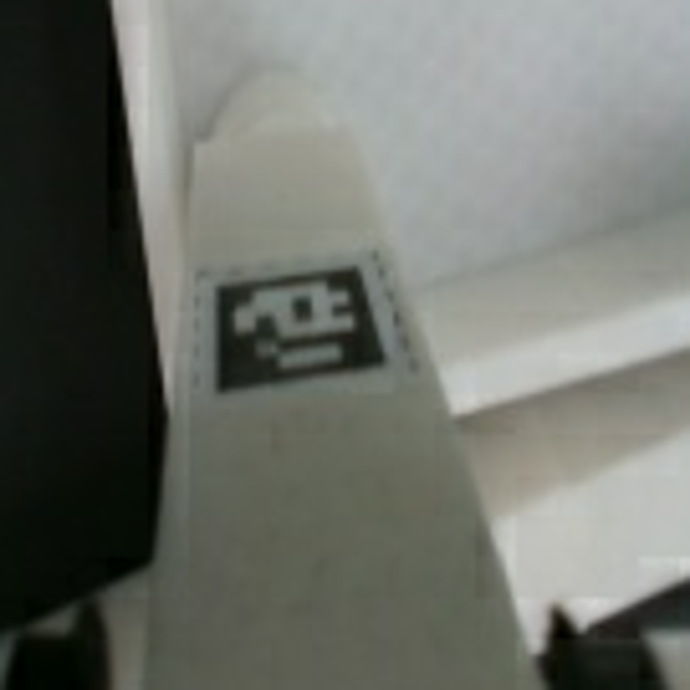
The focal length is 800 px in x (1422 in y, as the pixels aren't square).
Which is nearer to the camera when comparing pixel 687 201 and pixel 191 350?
pixel 191 350

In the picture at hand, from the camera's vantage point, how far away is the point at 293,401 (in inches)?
3.73

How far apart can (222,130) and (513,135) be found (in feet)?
0.216

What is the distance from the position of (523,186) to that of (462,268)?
17 millimetres

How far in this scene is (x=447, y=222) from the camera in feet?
0.619

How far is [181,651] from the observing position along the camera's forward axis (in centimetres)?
7.0

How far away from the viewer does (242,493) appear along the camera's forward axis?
0.275ft

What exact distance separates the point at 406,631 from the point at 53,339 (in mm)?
138

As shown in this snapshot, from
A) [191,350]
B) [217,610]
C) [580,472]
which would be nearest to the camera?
[217,610]

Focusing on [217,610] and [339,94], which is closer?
[217,610]

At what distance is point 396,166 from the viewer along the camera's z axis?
7.25 inches

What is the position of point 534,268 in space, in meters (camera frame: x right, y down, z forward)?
(0.044, -0.010, 0.192)

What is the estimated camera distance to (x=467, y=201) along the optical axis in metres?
0.188

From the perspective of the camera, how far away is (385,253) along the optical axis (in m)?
0.120

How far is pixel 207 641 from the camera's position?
0.071 metres

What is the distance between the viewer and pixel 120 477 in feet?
0.643

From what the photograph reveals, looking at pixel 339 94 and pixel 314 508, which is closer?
pixel 314 508

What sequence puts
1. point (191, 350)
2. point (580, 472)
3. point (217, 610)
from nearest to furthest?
point (217, 610) < point (191, 350) < point (580, 472)

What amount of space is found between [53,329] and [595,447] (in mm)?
123

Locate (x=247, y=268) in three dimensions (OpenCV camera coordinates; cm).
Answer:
(-1.4, -0.6, 11.9)

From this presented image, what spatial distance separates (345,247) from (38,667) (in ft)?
0.188

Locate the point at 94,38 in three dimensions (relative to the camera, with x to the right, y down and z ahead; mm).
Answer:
(-55, -38, 172)

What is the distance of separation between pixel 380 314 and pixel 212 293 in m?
0.024
